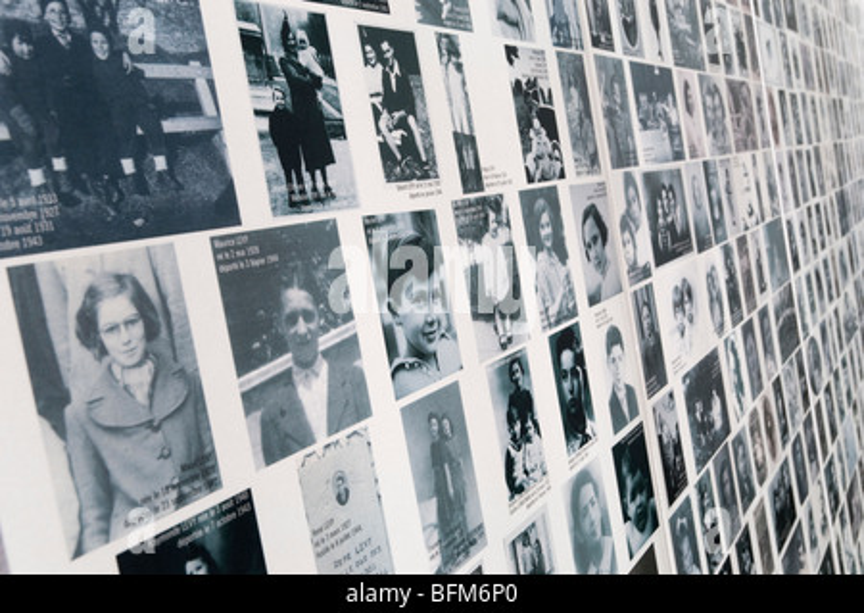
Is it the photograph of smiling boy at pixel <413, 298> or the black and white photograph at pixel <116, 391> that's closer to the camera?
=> The black and white photograph, it seems.
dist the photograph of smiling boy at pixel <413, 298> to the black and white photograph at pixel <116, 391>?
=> Roughly 26 centimetres in a straight line.
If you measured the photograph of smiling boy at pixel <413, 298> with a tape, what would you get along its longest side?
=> Somewhere around 12 centimetres.
